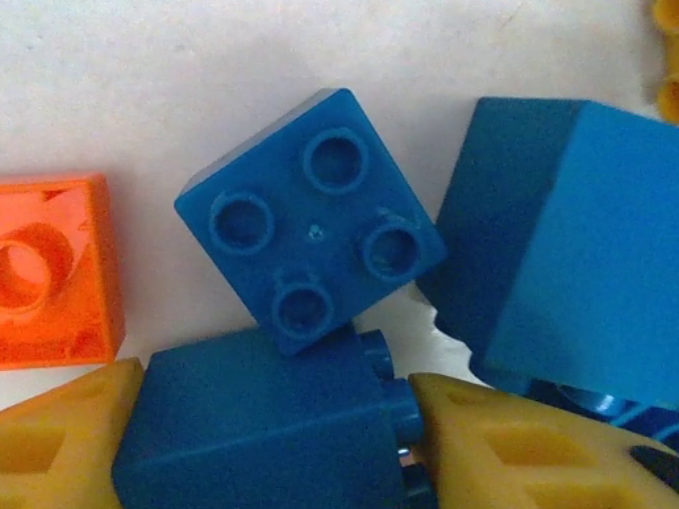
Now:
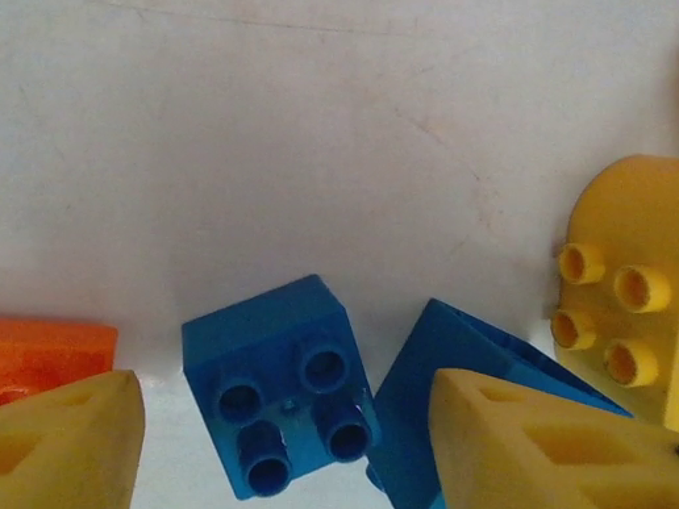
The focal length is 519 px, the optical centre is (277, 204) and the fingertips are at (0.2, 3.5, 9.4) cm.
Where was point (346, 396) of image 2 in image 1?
[379, 201]
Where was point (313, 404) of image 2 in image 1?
[343, 222]
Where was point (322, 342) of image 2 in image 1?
[325, 128]
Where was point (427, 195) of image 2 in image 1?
out of view
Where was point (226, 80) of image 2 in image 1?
out of view
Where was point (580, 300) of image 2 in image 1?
out of view
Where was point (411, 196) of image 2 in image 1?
out of view
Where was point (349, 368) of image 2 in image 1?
[368, 157]
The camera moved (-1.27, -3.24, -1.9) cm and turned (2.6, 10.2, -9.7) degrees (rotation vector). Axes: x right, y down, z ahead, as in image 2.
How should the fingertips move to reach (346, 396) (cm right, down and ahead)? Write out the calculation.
In image 1: (379, 201)
Lens distortion: small
Corrected for the turn = (379, 201) rotated by (-2.6, -10.2, 9.7) degrees = (283, 234)
Shift in y = 234 - 396 = -162 px
Pixels from centre = 234 - 204 = 30 px
Depth = (focal length * move down - pixels from centre * move ahead) / shift = (519 * (-3.24) - 30 * (-1.9)) / (-162) = (-1681.56 - (-57)) / (-162) = -1624.56 / (-162) = 10.0 cm
Right of the camera = (x - centre x) * depth / focal length = (346 - 277) * 10.0 / 519 = 1.3 cm
Down from the camera = (y - centre y) * depth / focal length = (396 - 204) * 10.0 / 519 = 3.7 cm
Offset = (right, down, depth) - fingertips = (1.3, 3.7, 10.0) - (0.2, 3.5, 9.4) = (1.1, 0.2, 0.6) cm
If I closed now, would that point be between the fingertips? yes
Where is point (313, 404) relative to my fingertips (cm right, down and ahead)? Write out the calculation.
In image 1: (343, 222)
Lens distortion: small
Corrected for the turn = (343, 222) rotated by (-2.6, -10.2, 9.7) degrees = (245, 248)
Shift in y = 248 - 404 = -156 px
Pixels from centre = 248 - 204 = 44 px
Depth = (focal length * move down - pixels from centre * move ahead) / shift = (519 * (-3.24) - 44 * (-1.9)) / (-156) = (-1681.56 - (-83.6)) / (-156) = -1597.96 / (-156) = 10.2 cm
Right of the camera = (x - centre x) * depth / focal length = (313 - 277) * 10.2 / 519 = 0.7 cm
Down from the camera = (y - centre y) * depth / focal length = (404 - 204) * 10.2 / 519 = 3.9 cm
Offset = (right, down, depth) - fingertips = (0.7, 3.9, 10.2) - (0.2, 3.5, 9.4) = (0.5, 0.4, 0.8) cm
If I closed now, would that point be between the fingertips? maybe
